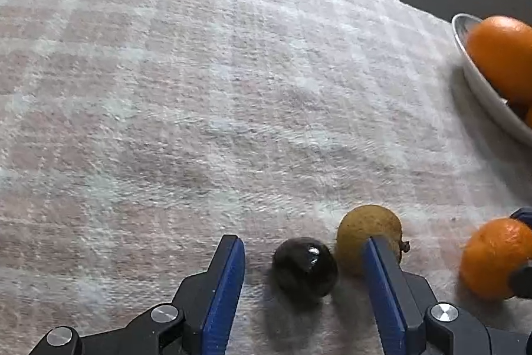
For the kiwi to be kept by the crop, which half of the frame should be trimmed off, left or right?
Left.
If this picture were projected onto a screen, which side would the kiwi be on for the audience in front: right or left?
Right.
